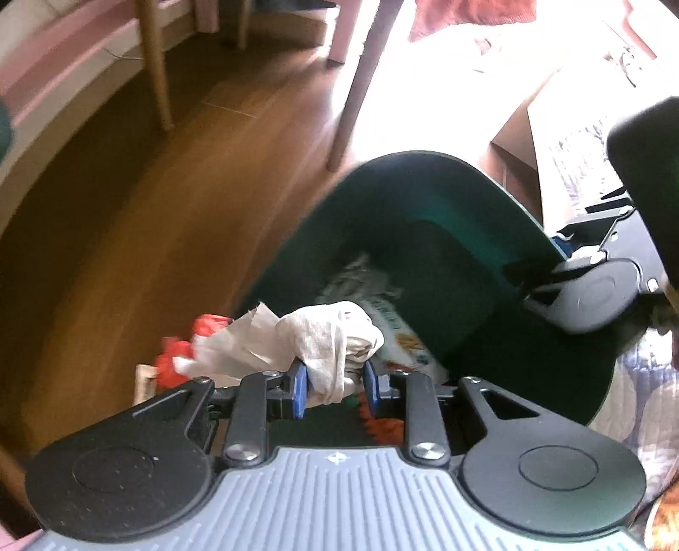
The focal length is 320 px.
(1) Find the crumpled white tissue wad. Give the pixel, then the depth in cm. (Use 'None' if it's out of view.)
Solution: column 331, row 339, 12.7 cm
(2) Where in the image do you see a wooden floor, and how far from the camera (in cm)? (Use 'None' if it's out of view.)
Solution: column 140, row 237, 43.0 cm
